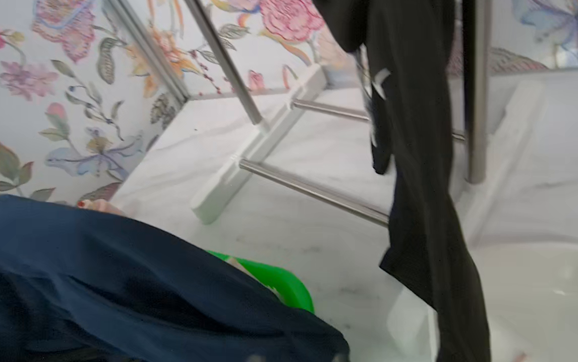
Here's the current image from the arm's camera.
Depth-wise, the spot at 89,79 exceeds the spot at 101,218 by 64.8 centimeters.
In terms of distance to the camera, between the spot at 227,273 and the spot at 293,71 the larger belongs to the spot at 293,71.
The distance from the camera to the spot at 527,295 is 33.9 centimeters.
